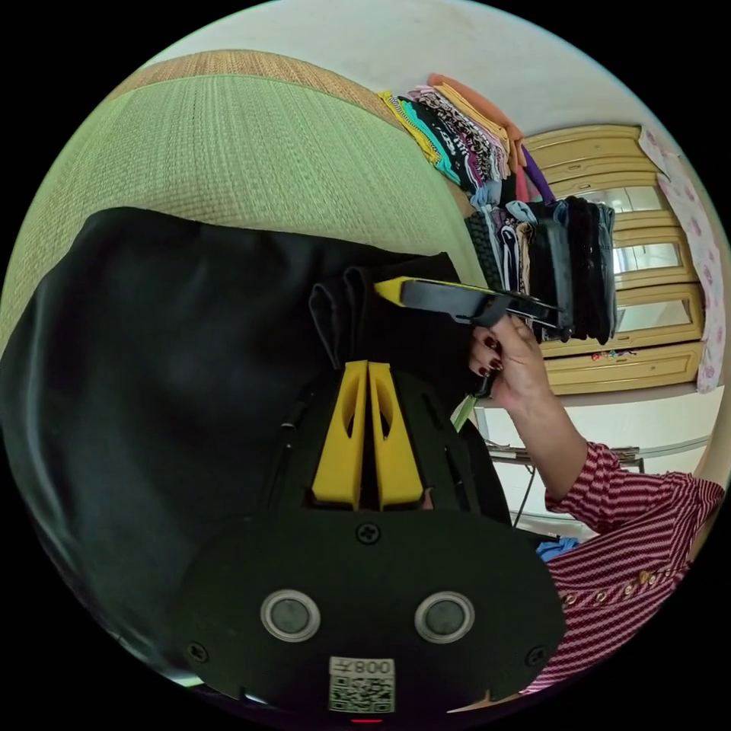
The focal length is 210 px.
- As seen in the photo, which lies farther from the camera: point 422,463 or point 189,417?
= point 189,417
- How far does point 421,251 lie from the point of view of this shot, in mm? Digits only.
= 282
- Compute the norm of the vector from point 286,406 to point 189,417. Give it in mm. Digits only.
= 62
